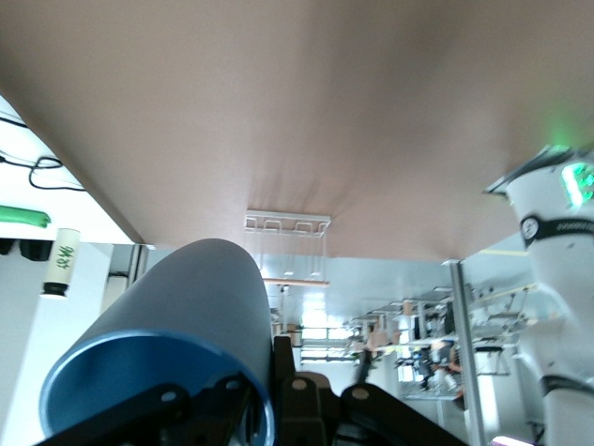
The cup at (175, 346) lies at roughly 0.190 meters from the camera.
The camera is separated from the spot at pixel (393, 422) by 0.097 meters.
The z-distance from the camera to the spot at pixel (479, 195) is 0.870 meters.
